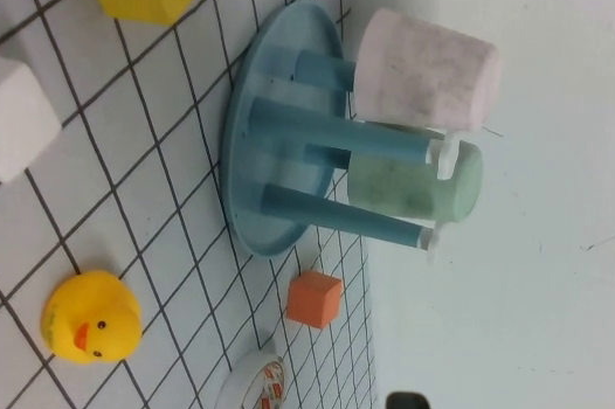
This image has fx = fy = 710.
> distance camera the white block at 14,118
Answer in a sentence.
From where the picture was taken, the white block at 14,118 is about 26.6 centimetres away.
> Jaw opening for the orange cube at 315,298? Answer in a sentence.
A grasp on the orange cube at 315,298 requires a jaw opening of about 5.0 centimetres.
